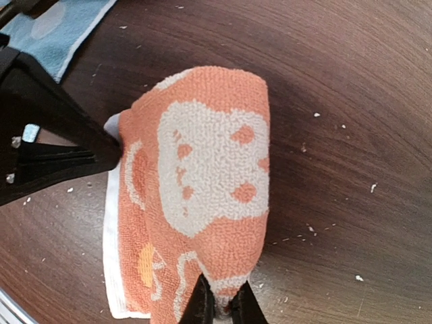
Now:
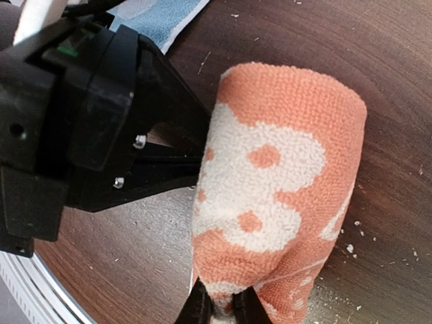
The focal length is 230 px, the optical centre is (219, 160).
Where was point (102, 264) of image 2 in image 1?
[33, 266]
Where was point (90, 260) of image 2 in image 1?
[24, 264]
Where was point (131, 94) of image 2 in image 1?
moved
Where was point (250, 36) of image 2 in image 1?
[134, 44]
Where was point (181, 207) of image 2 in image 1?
[84, 204]
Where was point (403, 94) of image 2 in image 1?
[280, 77]
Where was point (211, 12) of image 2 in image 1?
[104, 26]
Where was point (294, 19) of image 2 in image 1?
[174, 24]
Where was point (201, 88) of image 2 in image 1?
[92, 97]
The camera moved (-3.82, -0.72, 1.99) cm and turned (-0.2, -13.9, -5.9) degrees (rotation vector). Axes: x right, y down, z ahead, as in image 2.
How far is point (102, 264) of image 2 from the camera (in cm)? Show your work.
In image 1: (33, 266)
Lens distortion: too large to triangulate
Depth ≈ 15.5 cm
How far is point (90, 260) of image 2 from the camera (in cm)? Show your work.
In image 1: (24, 264)
Lens distortion: too large to triangulate
Depth ≈ 15.9 cm
